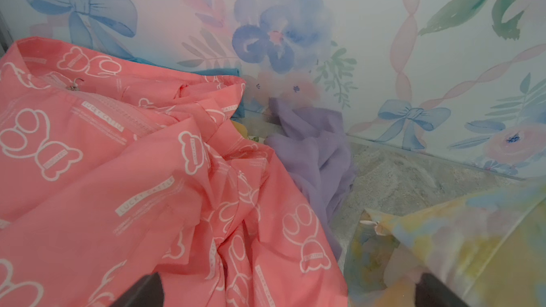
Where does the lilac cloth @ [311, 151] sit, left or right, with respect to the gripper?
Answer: To line up with the lilac cloth @ [311, 151], the gripper must shift right.
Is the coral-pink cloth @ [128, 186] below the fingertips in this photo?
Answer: No.
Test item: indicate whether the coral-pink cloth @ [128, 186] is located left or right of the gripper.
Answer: To reach the coral-pink cloth @ [128, 186], the hand has to go left.
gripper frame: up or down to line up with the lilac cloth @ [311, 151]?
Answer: For pointing at the lilac cloth @ [311, 151], the required vertical shift in the gripper frame is down.
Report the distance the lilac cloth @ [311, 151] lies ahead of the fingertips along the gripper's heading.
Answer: The along-axis distance from the fingertips to the lilac cloth @ [311, 151] works out to 27 cm.
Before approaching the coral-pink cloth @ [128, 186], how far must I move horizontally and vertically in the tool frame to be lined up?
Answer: The in-plane displacement from the gripper axis to the coral-pink cloth @ [128, 186] amounts to 11 cm left and 3 cm down.
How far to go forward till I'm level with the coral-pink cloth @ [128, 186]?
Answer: Along where the gripper points, the separation between its tips and the coral-pink cloth @ [128, 186] is 10 cm.
